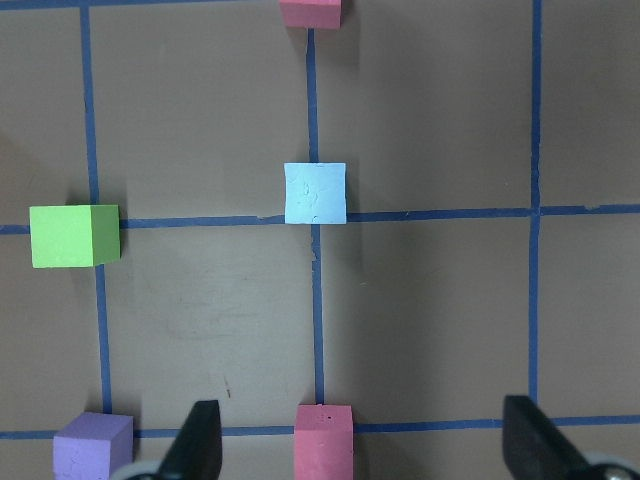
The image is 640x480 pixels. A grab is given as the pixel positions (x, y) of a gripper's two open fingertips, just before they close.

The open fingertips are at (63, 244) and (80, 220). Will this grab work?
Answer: No

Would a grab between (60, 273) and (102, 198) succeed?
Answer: Yes

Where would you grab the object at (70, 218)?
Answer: [[73, 197], [79, 271]]

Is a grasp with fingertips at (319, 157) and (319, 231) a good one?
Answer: Yes

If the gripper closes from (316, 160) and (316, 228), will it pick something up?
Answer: Yes

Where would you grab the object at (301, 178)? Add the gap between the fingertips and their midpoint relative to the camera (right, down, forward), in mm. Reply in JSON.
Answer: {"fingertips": [[278, 194], [354, 194]], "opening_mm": 79, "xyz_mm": [-7, -48, 477]}

